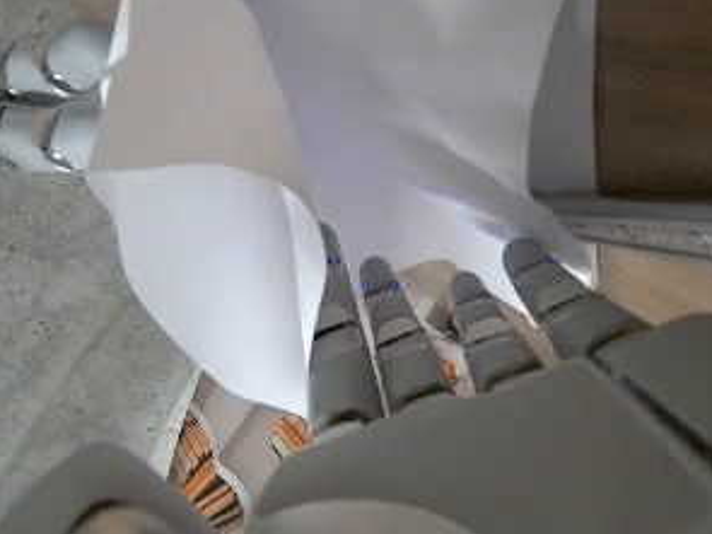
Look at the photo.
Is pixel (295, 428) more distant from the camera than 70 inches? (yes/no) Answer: No
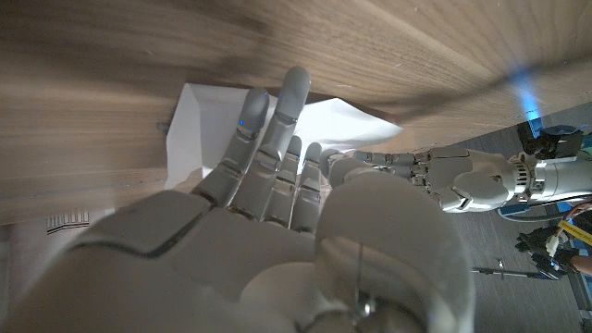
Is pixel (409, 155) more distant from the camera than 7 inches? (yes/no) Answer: Yes
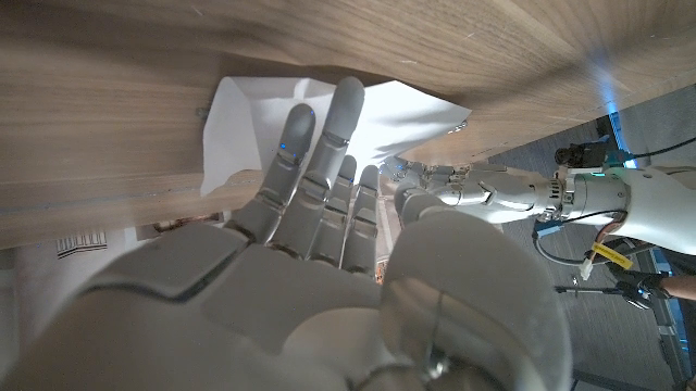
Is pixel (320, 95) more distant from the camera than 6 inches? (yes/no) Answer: Yes
